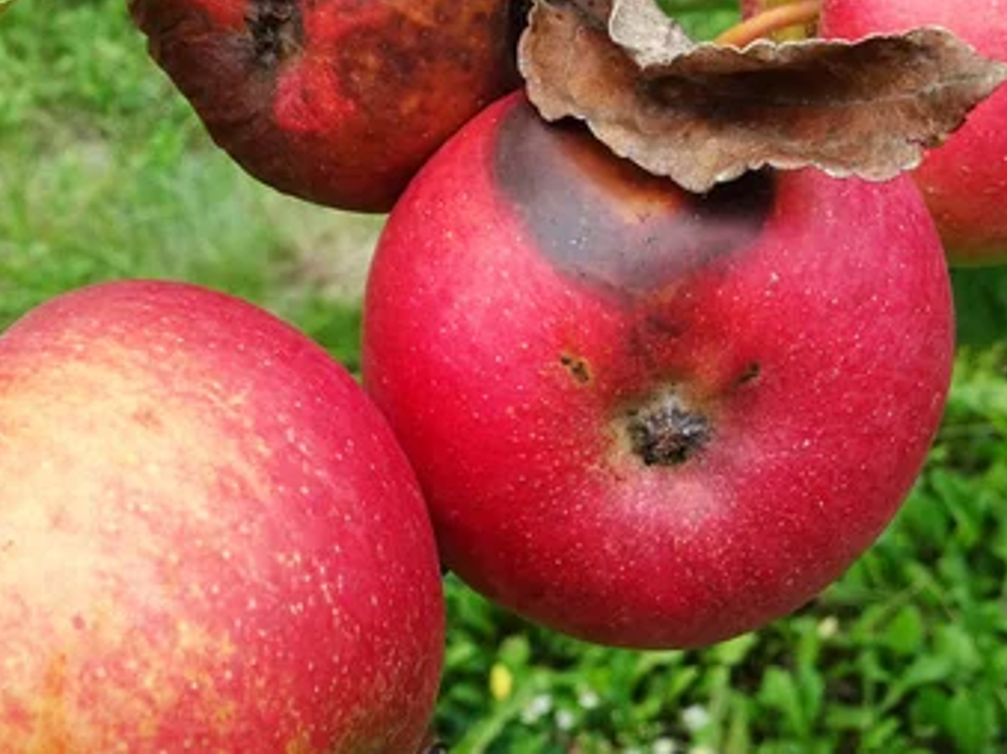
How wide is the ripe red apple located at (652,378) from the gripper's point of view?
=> 0.073 m
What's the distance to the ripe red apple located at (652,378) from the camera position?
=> 0.342 m
